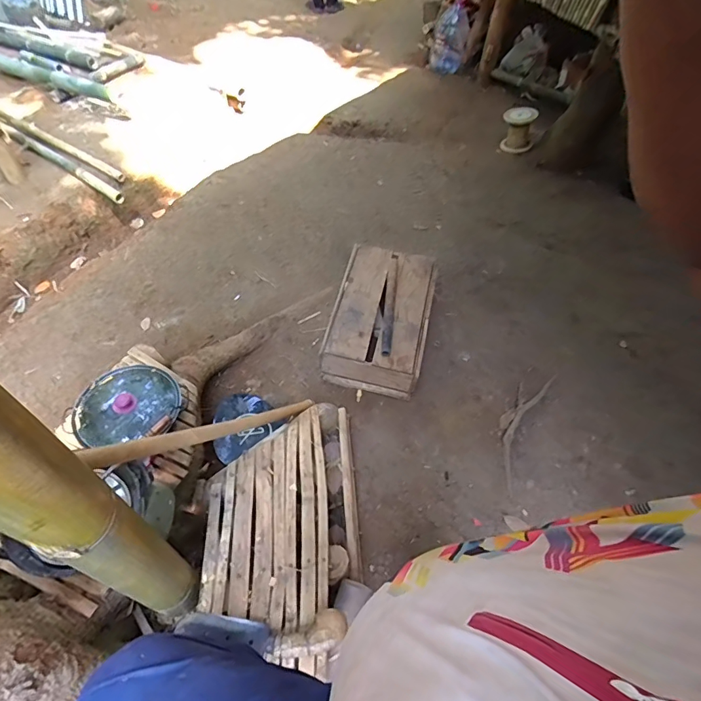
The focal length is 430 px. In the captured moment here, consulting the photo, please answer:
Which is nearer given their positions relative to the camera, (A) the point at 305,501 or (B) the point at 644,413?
(A) the point at 305,501

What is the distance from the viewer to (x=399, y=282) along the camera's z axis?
5.454 feet

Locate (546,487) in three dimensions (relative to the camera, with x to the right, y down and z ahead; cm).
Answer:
(66.0, 45.9, 146.1)

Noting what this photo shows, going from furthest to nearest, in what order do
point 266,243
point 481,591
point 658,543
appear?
point 266,243 > point 481,591 > point 658,543

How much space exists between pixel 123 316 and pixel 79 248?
2.839ft

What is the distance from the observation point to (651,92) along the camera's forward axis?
169 mm

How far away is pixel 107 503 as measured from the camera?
0.620 meters

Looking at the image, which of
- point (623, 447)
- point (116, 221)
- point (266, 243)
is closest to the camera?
point (623, 447)

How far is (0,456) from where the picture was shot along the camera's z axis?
404mm

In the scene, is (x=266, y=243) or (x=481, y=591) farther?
(x=266, y=243)

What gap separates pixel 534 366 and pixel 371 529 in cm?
86.6

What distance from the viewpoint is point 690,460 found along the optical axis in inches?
62.48

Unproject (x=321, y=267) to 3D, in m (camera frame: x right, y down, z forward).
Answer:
(-0.139, -0.394, 2.066)

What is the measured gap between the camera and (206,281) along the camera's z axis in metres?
1.958

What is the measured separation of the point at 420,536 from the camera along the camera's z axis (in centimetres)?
137.3

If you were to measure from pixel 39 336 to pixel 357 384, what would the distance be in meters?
1.289

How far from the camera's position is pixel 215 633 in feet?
3.176

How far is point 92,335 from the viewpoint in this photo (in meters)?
1.742

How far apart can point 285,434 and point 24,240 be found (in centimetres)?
184.7

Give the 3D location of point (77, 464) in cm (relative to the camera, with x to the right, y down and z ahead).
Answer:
(-34.5, 14.4, 54.9)

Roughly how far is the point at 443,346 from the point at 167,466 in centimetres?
111.9

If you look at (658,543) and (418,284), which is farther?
(418,284)

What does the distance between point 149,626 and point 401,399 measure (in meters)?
0.999
